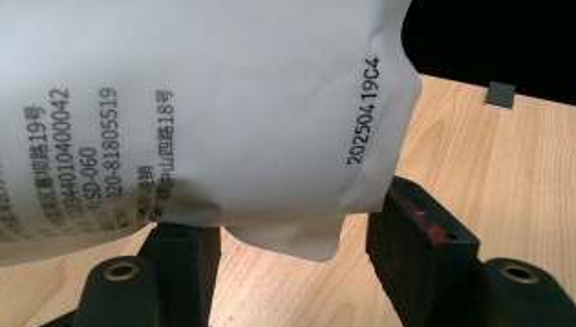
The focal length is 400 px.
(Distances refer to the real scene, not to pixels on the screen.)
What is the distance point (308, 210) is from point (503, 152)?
10.08 inches

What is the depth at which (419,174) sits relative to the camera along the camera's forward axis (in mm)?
261

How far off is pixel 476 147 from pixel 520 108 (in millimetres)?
83

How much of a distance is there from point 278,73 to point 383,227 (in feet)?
0.147

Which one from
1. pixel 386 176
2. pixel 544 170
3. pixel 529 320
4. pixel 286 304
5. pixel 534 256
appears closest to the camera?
pixel 529 320

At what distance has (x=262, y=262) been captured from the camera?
0.195 meters

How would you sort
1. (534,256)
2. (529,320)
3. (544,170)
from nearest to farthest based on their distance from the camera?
(529,320)
(534,256)
(544,170)

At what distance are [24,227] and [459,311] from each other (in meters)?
0.078

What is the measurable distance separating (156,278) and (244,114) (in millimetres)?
31

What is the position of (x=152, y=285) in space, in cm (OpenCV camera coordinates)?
(-2.2, 2.0, 6.1)

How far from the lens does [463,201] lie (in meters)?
0.241

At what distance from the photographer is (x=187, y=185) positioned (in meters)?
0.067

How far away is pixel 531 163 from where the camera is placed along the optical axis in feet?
0.912

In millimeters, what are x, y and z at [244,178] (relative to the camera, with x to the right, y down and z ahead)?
(-8, 3, 68)

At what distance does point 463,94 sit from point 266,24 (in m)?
0.334

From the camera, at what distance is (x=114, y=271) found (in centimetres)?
6.5

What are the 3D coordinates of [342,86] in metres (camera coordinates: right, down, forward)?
(0.009, -0.013, 0.067)

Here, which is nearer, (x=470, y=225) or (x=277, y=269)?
(x=277, y=269)

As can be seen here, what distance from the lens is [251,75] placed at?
0.063 meters

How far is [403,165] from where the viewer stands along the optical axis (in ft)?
0.878

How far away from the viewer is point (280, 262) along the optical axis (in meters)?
0.195

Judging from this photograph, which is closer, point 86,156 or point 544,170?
point 86,156

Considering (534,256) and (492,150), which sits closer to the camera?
(534,256)
